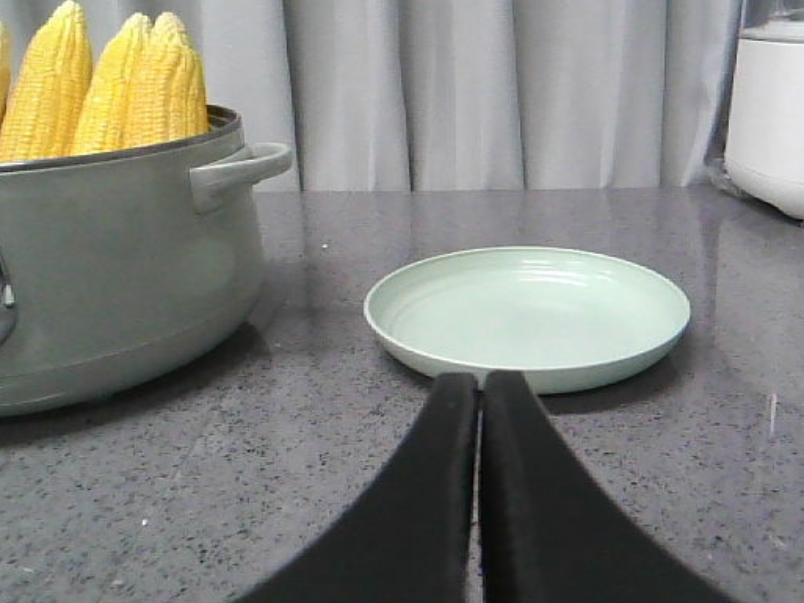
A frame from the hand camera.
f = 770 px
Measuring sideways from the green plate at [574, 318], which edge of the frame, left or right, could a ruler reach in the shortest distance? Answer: Right.
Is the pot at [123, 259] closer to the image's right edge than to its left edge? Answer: No.
